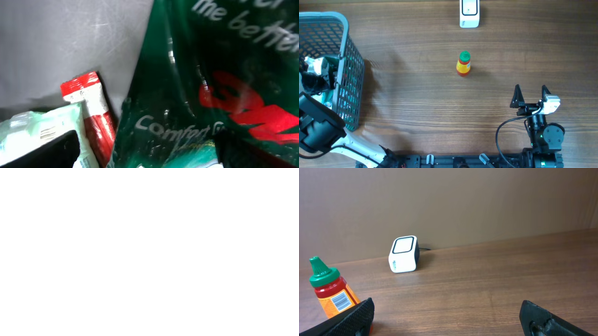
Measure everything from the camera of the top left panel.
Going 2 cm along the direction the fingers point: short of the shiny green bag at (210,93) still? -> Yes
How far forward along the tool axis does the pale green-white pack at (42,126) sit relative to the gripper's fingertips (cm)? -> 1.3 cm
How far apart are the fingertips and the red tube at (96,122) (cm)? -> 5.4 cm
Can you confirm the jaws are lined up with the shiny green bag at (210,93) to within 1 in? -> No
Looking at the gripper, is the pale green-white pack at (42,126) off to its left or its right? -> Left
